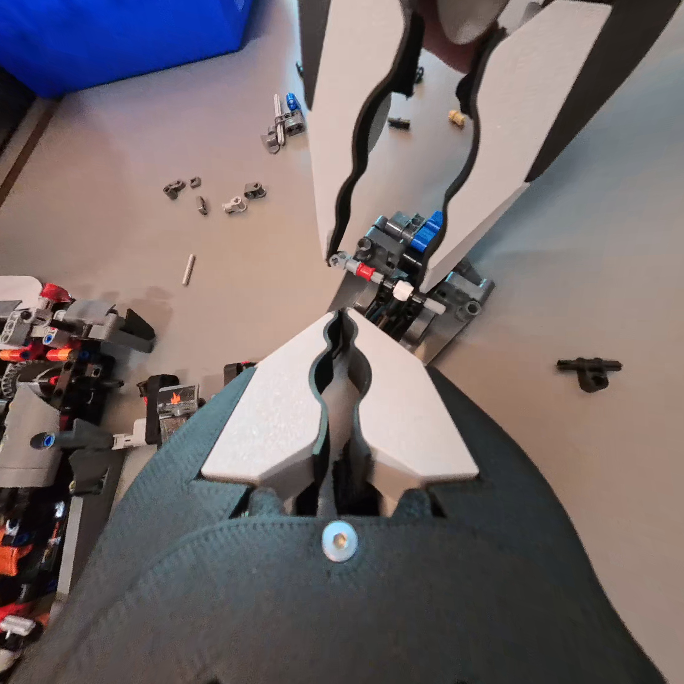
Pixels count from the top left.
Give me the depth of the spot at pixel (401,506). I need it in centimetres. A rough figure will do.
Answer:
Close to 6cm.
Give me the depth of the spot at pixel (387,269). I need it in centimetres. A rough figure will do.
Answer:
Close to 15cm.
Give me the depth of the spot at pixel (29,175). I need it in centimetres. A rough figure will do.
Answer:
Close to 30cm.
Give me the depth of the spot at pixel (50,211). I need it in centimetres. A rough figure will do.
Answer:
Close to 27cm.
Give me the depth of the spot at pixel (657,451). I need it in centimetres. A rough figure will do.
Answer:
Close to 12cm.
Give me the depth of the spot at pixel (506,374). I need it in centimetres. A rough figure will do.
Answer:
Close to 14cm.
The spot at pixel (280,273) — depth in centimetres? A rough figure will do.
Answer:
19cm from the camera.
